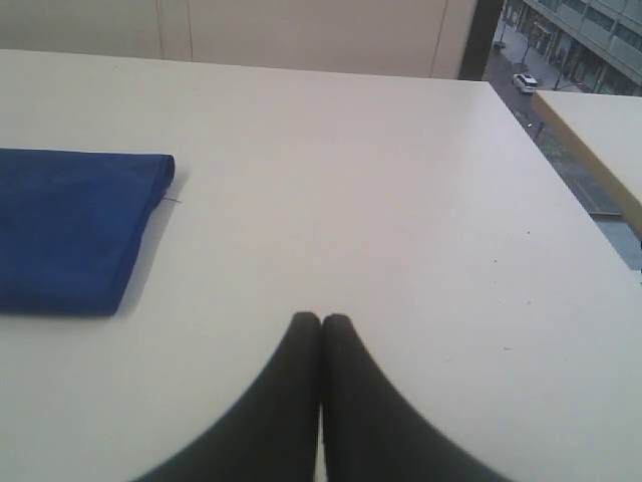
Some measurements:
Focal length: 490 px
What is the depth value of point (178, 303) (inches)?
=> 13.2 inches
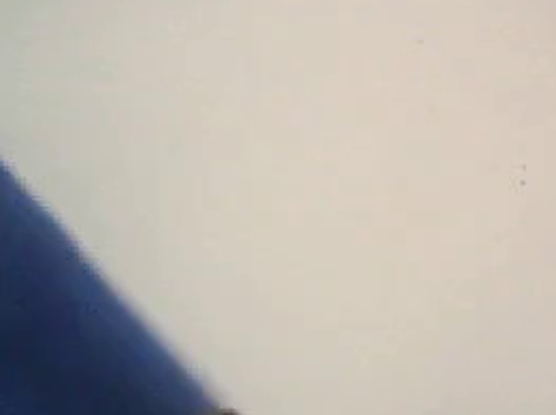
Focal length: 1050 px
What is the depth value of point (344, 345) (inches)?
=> 11.0 inches
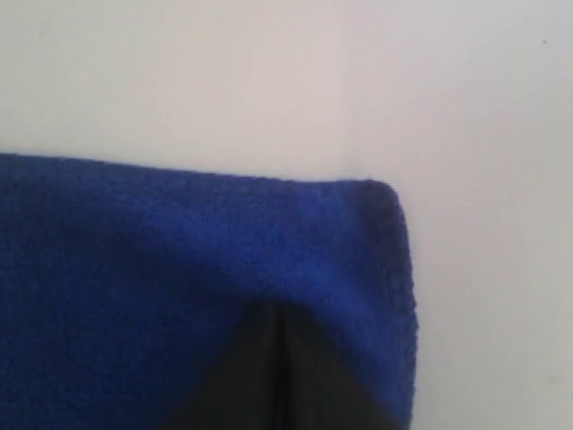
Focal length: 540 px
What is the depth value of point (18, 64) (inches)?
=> 4.8 inches
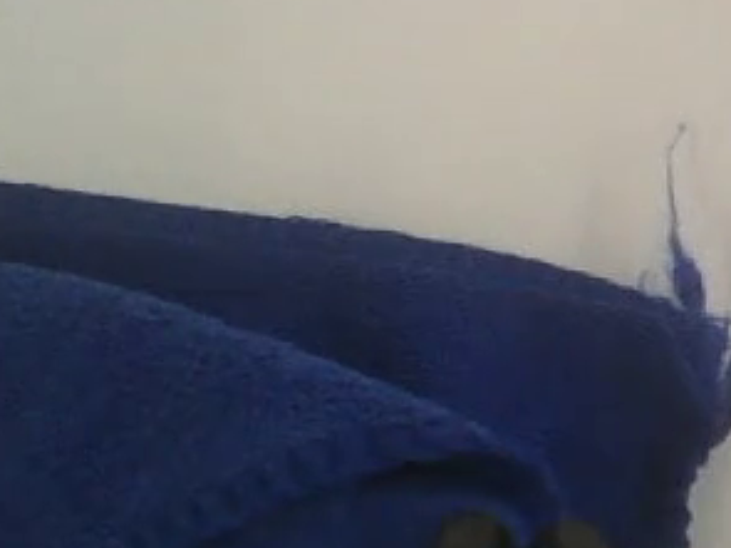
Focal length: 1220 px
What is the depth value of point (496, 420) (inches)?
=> 7.7 inches
